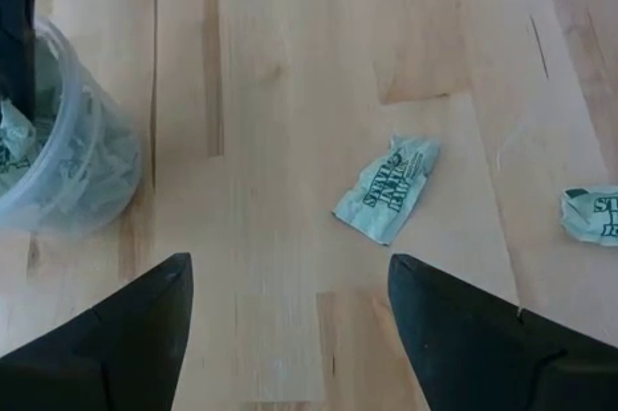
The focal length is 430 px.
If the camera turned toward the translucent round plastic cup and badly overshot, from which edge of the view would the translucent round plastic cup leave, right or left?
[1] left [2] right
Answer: 2
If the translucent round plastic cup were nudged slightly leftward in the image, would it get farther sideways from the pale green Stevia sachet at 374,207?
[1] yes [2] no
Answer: 1
